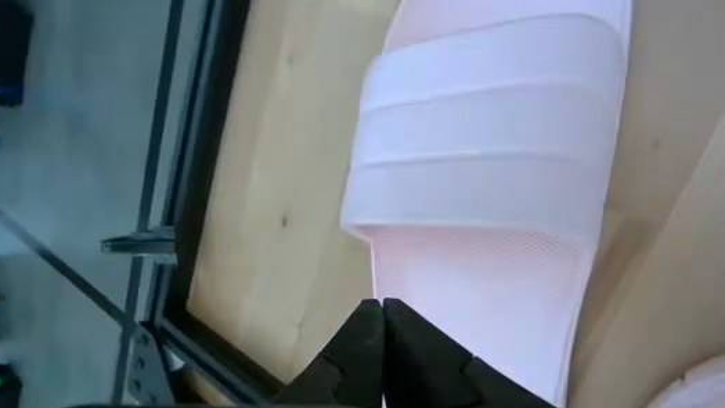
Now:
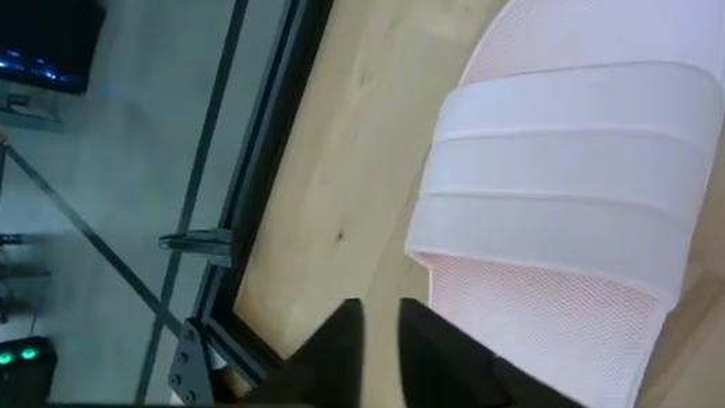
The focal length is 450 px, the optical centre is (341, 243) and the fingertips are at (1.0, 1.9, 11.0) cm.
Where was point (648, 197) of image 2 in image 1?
[561, 147]
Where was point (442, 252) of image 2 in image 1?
[377, 223]
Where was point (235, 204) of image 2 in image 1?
[176, 199]
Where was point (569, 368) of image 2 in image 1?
[508, 327]
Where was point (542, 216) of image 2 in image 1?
[466, 176]
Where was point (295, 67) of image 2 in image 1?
[221, 51]
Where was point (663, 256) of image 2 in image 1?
[580, 204]
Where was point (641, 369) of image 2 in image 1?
[572, 320]
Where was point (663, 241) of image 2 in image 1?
[578, 189]
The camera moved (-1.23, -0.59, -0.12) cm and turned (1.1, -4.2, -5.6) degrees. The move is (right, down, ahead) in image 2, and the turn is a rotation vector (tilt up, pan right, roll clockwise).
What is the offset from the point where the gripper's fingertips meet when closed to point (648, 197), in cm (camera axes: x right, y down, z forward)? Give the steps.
In image 1: (561, 147)
Lens distortion: small
With the camera's turn undone = (561, 147) rotated by (-1.1, 4.2, 5.6) degrees = (611, 177)
Shift in x = 611 - 648 = -37 px
Pixels from centre = 611 - 341 = 270 px
Depth = (focal length * move right - pixels from centre * move ahead) / shift = (450 * (-1.23) - 270 * (-0.12)) / (-37) = (-553.5 - (-32.4)) / (-37) = -521.1 / (-37) = 14.1 cm
Right of the camera = (x - centre x) * depth / focal length = (648 - 341) * 14.1 / 450 = 9.6 cm
Down from the camera = (y - centre y) * depth / focal length = (197 - 243) * 14.1 / 450 = -1.4 cm
From the fingertips = (right, down, depth) - fingertips = (9.6, -1.4, 14.1) - (1.0, 1.9, 11.0) = (8.6, -3.3, 3.1) cm
Would closing now pinch that exact spot? no
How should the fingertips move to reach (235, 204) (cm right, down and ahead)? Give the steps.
In image 1: (176, 199)
Lens distortion: small
With the camera's turn undone = (176, 199) rotated by (-1.1, 4.2, 5.6) degrees = (217, 195)
Shift in x = 217 - 235 = -18 px
Pixels from centre = 217 - 341 = -124 px
Depth = (focal length * move right - pixels from centre * move ahead) / shift = (450 * (-1.23) - (-124) * (-0.12)) / (-18) = (-553.5 - 14.88) / (-18) = -568.38 / (-18) = 31.6 cm
Right of the camera = (x - centre x) * depth / focal length = (235 - 341) * 31.6 / 450 = -7.4 cm
Down from the camera = (y - centre y) * depth / focal length = (204 - 243) * 31.6 / 450 = -2.7 cm
From the fingertips = (right, down, depth) - fingertips = (-7.4, -2.7, 31.6) - (1.0, 1.9, 11.0) = (-8.4, -4.6, 20.6) cm
Would closing now pinch that exact spot? no
